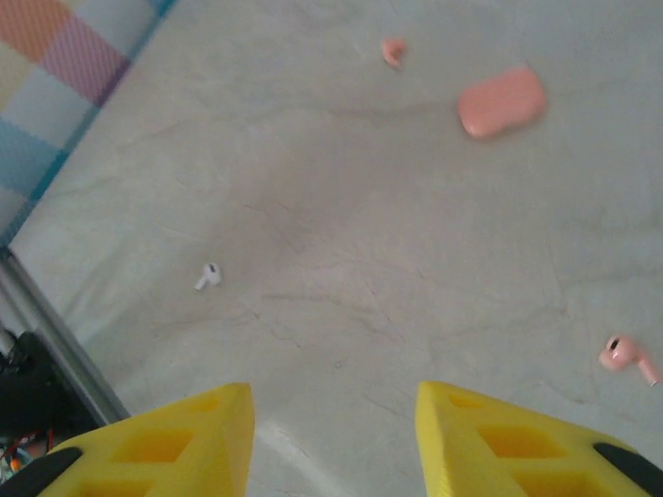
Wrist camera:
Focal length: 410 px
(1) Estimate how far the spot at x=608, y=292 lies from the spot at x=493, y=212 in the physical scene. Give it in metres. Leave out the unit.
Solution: 0.090
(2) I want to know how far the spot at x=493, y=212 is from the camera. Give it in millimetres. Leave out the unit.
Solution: 301
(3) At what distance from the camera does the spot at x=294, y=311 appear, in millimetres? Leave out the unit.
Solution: 346
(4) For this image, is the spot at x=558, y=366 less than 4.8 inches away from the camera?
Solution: No.
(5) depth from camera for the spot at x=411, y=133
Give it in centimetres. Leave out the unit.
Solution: 35.2
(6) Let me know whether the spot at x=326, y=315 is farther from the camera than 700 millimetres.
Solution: No.
